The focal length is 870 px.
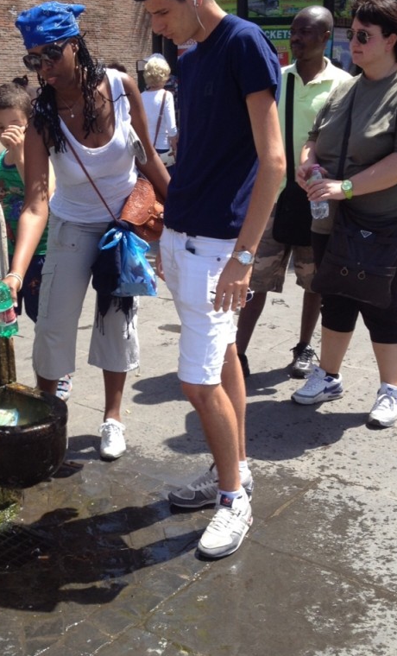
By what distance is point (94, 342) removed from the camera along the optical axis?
4031 mm

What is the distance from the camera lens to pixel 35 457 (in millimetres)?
2971

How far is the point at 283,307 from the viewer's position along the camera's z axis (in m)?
6.37

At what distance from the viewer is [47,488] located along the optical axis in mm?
3747

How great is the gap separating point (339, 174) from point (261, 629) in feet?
7.06

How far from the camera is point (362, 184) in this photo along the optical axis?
153 inches

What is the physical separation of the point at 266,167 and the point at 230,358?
0.79 metres

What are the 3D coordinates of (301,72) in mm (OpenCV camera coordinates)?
(542, -1347, 4614)

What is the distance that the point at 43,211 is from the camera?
3524 mm

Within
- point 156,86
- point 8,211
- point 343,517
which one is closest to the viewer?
point 343,517

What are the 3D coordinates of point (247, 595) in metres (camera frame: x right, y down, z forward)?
(0.17, 0.91, 2.99)

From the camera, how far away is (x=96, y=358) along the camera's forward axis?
4.04m

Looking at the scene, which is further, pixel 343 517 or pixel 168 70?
pixel 168 70

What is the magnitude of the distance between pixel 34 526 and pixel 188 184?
1460 mm

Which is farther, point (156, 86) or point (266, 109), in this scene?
point (156, 86)

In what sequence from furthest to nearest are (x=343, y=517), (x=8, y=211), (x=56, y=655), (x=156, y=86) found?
(x=156, y=86) → (x=8, y=211) → (x=343, y=517) → (x=56, y=655)

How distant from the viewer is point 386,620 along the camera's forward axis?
2853 mm

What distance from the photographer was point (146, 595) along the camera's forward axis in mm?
2983

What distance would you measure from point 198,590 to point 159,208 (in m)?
1.64

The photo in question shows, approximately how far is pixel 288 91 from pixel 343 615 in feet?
9.22

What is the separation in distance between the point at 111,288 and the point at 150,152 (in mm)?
615

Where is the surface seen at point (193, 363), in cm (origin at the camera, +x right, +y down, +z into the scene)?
(-2, 13, 312)

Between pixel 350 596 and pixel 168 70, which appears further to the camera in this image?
pixel 168 70
